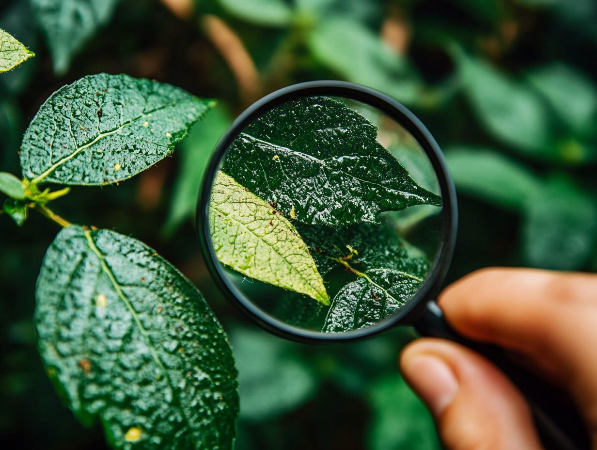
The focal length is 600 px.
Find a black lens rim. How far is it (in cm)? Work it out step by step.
Location: (421, 139)
Edge pixels: (304, 342), (362, 85)
Span in pixels = sqrt((362 - 304)^2 + (342 - 85)^2) = 263 px
True span ≈ 6.1 cm
Distance from the camera = focal length * true span / span in pixels = 600 * 6.1 / 263 = 13.9 cm
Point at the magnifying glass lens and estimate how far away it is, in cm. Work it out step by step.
Location: (326, 215)
Edge pixels: (269, 110), (381, 320)
Span in pixels = sqrt((381 - 269)^2 + (320 - 110)^2) = 238 px
True span ≈ 5.3 cm
Distance from the camera = focal length * true span / span in pixels = 600 * 5.3 / 238 = 13.4 cm
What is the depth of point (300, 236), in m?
0.13
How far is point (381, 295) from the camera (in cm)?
13.6
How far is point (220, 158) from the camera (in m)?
0.13
